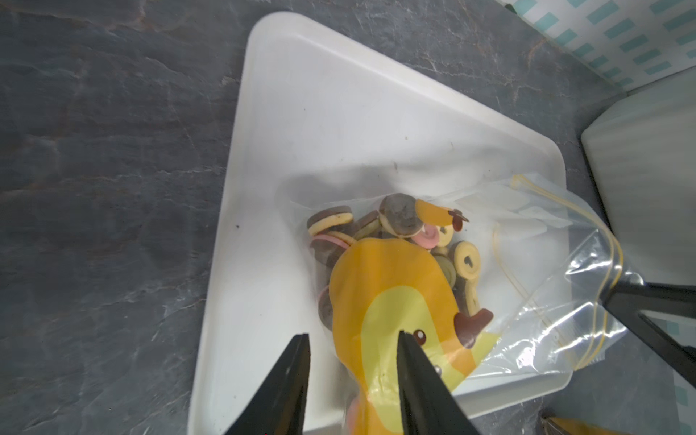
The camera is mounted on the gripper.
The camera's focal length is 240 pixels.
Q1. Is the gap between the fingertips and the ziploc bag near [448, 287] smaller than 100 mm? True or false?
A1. true

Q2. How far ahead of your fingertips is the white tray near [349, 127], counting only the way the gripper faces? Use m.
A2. The white tray near [349, 127] is 0.137 m ahead.

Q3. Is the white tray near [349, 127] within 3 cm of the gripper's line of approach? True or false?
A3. false

